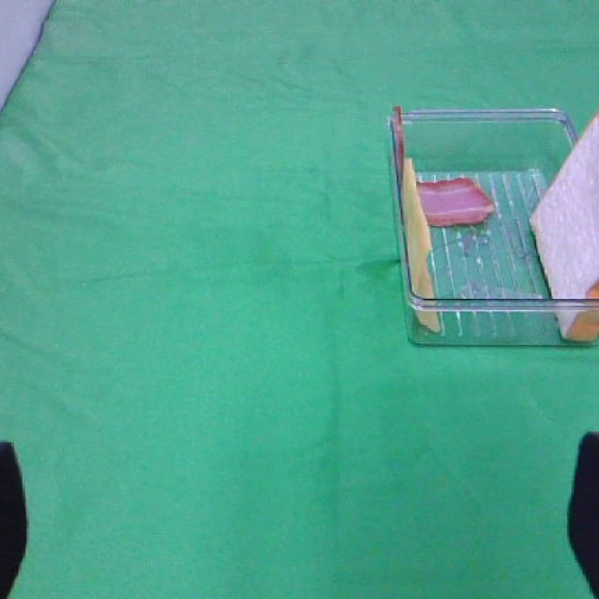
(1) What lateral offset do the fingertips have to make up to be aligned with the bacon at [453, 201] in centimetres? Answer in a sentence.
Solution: Lining my fingers up with the bacon at [453, 201] takes a sideways move of 12.4 cm to the right.
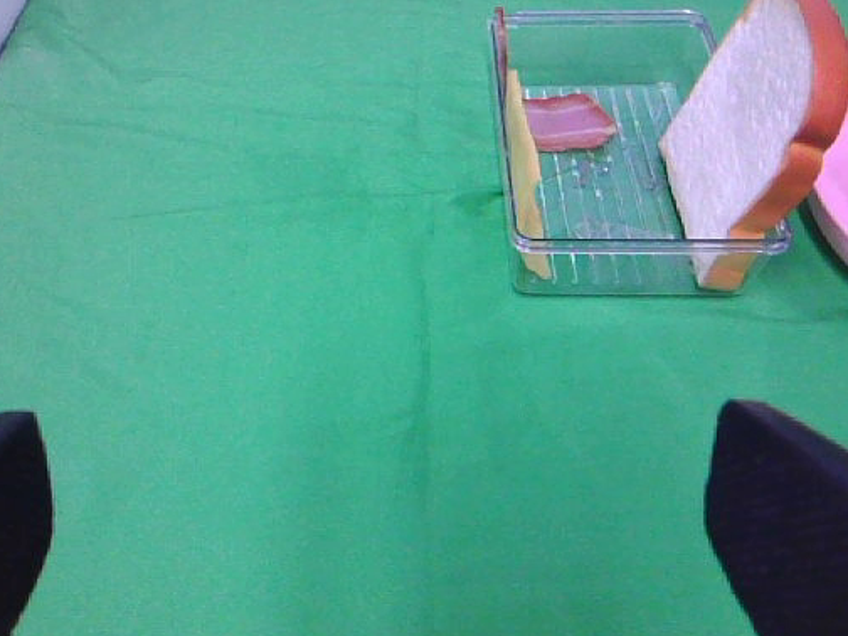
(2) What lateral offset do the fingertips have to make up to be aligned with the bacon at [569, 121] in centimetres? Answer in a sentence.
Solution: Lining my fingers up with the bacon at [569, 121] takes a sideways move of 12.5 cm to the right.
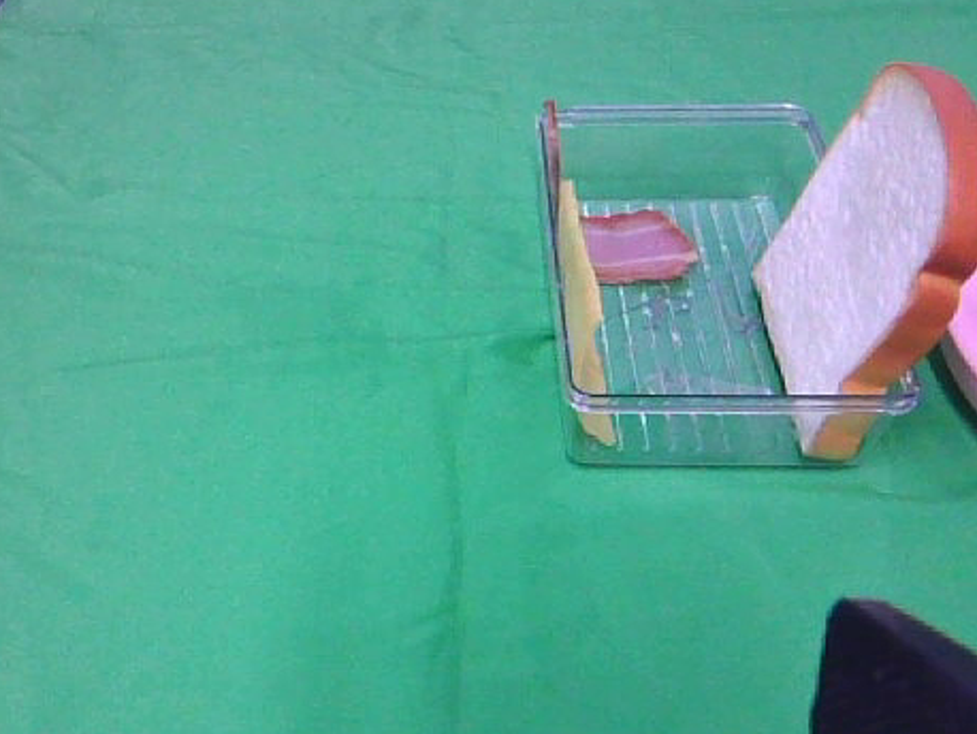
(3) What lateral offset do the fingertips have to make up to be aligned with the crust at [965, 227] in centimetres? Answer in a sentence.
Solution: Lining my fingers up with the crust at [965, 227] takes a sideways move of 19.4 cm to the right.
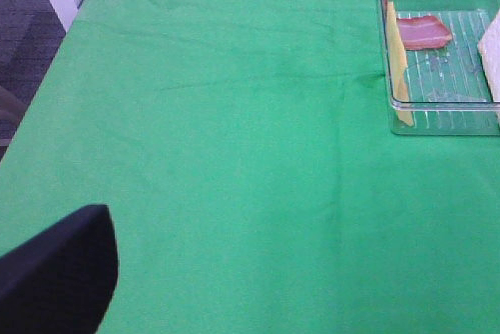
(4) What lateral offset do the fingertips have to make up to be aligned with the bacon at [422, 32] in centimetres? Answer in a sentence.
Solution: Lining my fingers up with the bacon at [422, 32] takes a sideways move of 12.3 cm to the right.
